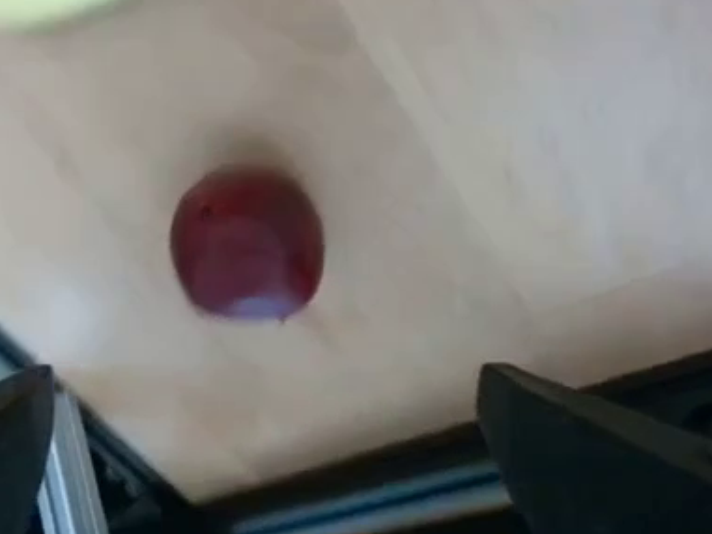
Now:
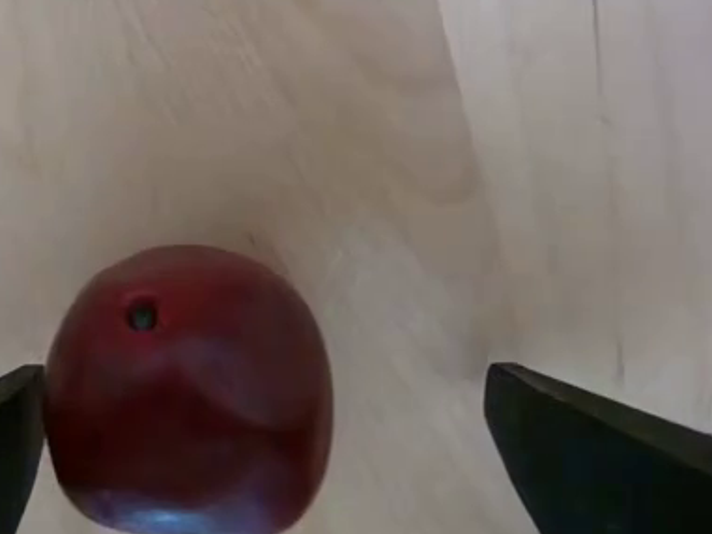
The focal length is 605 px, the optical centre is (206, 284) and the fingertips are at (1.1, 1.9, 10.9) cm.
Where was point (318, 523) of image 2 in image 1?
[350, 307]
